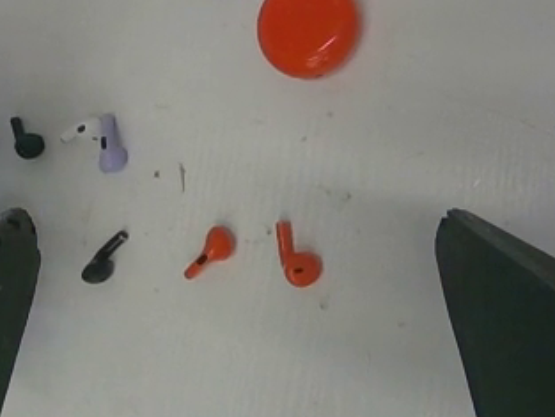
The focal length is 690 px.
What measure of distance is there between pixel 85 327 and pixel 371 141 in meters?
0.189

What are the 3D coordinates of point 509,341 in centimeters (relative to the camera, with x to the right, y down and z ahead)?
(3.7, 2.1, 11.5)

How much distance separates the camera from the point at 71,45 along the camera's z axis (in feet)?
1.291

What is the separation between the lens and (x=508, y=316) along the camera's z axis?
0.377 feet

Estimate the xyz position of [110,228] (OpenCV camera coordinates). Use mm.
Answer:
(-92, 10, 377)

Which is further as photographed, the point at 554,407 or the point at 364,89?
the point at 364,89

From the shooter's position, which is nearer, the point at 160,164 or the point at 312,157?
the point at 312,157

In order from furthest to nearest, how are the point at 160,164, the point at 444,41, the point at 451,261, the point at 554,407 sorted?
the point at 160,164 > the point at 444,41 > the point at 451,261 > the point at 554,407

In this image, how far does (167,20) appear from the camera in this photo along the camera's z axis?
0.365 m

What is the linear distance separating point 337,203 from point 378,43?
0.248ft

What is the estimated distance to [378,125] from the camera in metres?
0.313

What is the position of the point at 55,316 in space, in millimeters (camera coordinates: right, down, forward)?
(-126, 61, 392)

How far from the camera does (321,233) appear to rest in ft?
1.063

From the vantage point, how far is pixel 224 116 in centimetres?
34.8

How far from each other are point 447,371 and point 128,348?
166mm

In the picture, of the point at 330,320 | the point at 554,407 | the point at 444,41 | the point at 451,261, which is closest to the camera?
the point at 554,407

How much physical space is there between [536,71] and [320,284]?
0.132m

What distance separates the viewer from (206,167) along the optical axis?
0.352 metres

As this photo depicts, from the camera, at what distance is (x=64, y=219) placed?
1.287 feet

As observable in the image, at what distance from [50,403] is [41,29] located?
21.9 cm

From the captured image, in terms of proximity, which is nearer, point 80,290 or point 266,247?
point 266,247

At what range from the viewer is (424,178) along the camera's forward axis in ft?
0.997

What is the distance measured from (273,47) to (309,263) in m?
0.101
